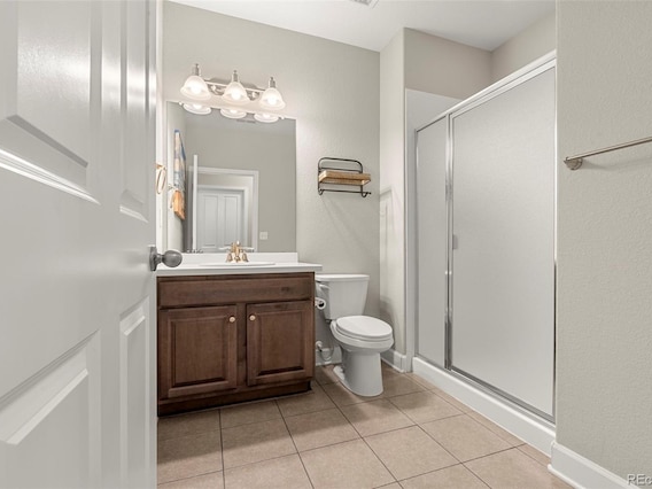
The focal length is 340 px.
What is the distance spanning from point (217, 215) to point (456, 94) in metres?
2.14

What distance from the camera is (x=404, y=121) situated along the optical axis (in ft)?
8.44

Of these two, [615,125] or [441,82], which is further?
[441,82]

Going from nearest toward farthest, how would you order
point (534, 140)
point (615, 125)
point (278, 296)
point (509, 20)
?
point (615, 125)
point (534, 140)
point (278, 296)
point (509, 20)

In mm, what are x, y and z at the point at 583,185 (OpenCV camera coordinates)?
(1021, -234, 1318)

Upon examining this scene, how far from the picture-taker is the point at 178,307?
1.84m

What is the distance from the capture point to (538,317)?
1.64m

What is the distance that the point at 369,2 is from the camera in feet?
7.51

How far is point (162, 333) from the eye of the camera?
1.80 m

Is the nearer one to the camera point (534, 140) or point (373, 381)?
point (534, 140)

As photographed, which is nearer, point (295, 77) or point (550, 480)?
point (550, 480)

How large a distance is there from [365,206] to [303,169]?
23.5 inches

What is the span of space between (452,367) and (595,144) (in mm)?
1524

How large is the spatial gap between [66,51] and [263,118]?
7.55 feet

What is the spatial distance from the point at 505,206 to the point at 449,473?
134 cm

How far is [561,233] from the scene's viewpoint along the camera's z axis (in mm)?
1403

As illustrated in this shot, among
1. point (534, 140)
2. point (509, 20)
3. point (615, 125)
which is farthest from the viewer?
point (509, 20)

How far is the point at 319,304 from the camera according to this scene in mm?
2484

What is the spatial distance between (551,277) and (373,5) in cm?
207

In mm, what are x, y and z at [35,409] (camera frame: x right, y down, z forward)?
(-283, 160, 338)

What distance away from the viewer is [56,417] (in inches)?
14.9

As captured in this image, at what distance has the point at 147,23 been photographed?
2.75ft

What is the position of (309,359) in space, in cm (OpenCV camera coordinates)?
(-10, 71, 209)
